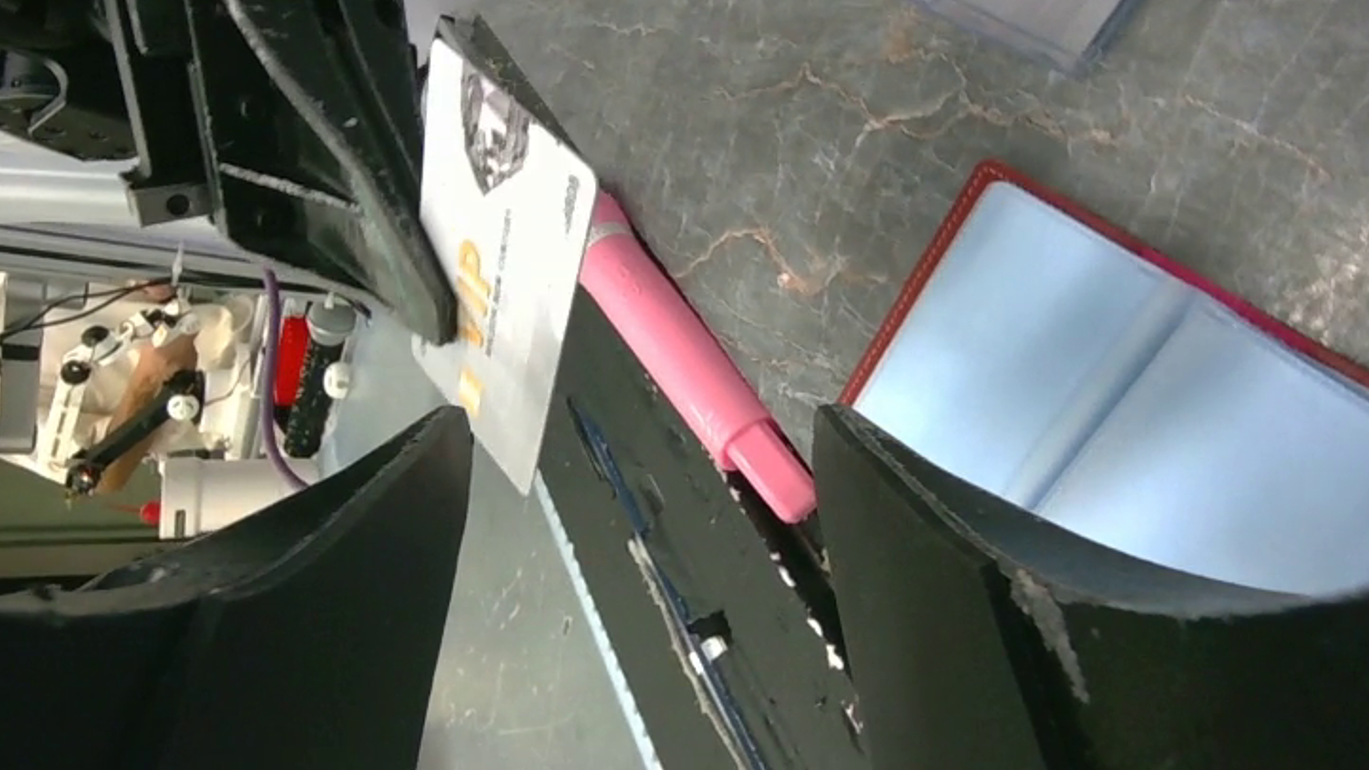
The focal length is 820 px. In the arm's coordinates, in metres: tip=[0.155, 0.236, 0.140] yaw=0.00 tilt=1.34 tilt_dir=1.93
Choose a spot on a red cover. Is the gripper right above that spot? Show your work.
Red cover: at (996, 171)
Going straight down, the gripper lands at: (1029, 456)
Offset right in the image ~ -0.003 m
Offset up in the image ~ 0.084 m
Image right, in the arm's axes = (cos(yaw), sin(yaw)) = (cos(0.00), sin(0.00)) = (1.000, 0.000)
Image up, in the arm's axes = (-sin(yaw), cos(yaw)) = (0.000, 1.000)
Move = offset right * image right + offset up * image up = -0.003 * (1.000, 0.000) + 0.084 * (0.000, 1.000) = (-0.003, 0.084) m
New position = tip + move = (0.155, 0.236) + (-0.003, 0.084) = (0.152, 0.320) m
Length of the move = sqrt((-0.003)**2 + 0.084**2) = 0.084 m
Lined up (within 0.02 m)? 0.084 >= 0.02, so no
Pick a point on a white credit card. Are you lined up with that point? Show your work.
White credit card: at (509, 184)
Going straight down, the gripper lands at: (1029, 456)
Offset right in the image ~ -0.008 m
Offset up in the image ~ 0.043 m
Image right, in the arm's axes = (cos(yaw), sin(yaw)) = (cos(0.00), sin(0.00)) = (1.000, 0.000)
Image up, in the arm's axes = (-sin(yaw), cos(yaw)) = (0.000, 1.000)
Move = offset right * image right + offset up * image up = -0.008 * (1.000, 0.000) + 0.043 * (0.000, 1.000) = (-0.008, 0.043) m
New position = tip + move = (0.155, 0.236) + (-0.008, 0.043) = (0.147, 0.279) m
Length of the move = sqrt((-0.008)**2 + 0.043**2) = 0.044 m
Lined up (within 0.02 m)? 0.044 >= 0.02, so no
